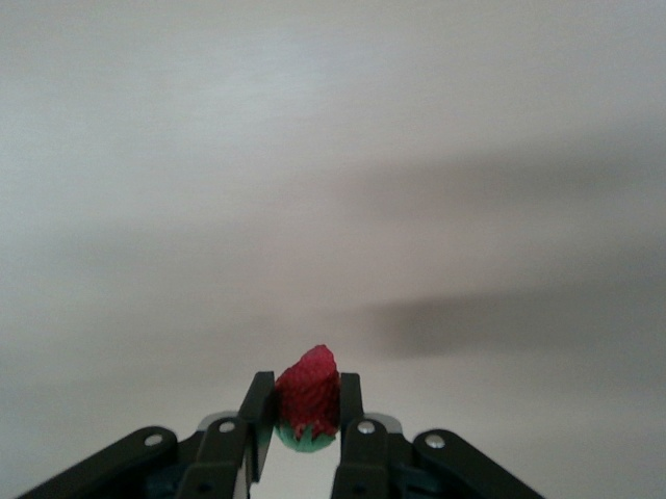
the strawberry near (308,387) aperture needed: 21 millimeters
est. length of the strawberry near (308,387): 35 millimeters
the strawberry near (308,387) camera depth: 139 millimeters
